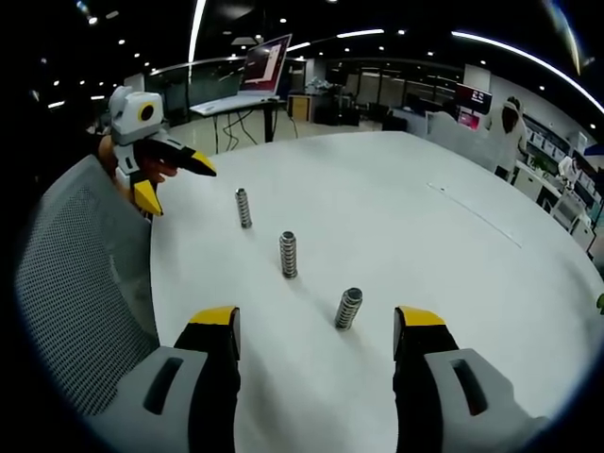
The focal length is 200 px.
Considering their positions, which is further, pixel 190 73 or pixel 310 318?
pixel 190 73

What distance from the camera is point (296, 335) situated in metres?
0.16

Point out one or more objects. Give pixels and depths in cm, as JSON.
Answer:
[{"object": "bench", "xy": [406, 217], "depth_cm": 31.3}]

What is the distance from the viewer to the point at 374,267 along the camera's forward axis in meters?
0.23

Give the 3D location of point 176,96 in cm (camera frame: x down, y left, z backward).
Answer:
(-312.1, 326.2, -333.3)

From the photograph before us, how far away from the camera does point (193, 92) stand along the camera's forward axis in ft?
11.23

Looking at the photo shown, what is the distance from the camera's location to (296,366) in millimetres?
137

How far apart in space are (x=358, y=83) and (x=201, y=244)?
5.57 metres

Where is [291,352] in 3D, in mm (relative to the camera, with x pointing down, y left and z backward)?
(112, 16, -148)

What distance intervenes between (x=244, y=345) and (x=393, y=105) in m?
4.98

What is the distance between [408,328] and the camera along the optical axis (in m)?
0.07

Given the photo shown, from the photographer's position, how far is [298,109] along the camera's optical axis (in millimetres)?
4255

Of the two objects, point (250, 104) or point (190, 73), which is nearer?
point (250, 104)

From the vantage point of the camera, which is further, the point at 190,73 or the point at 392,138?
the point at 190,73

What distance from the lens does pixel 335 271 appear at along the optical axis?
223mm

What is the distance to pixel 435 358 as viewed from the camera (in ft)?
0.16

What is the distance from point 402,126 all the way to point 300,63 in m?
3.29

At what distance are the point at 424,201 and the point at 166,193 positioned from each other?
55.6cm
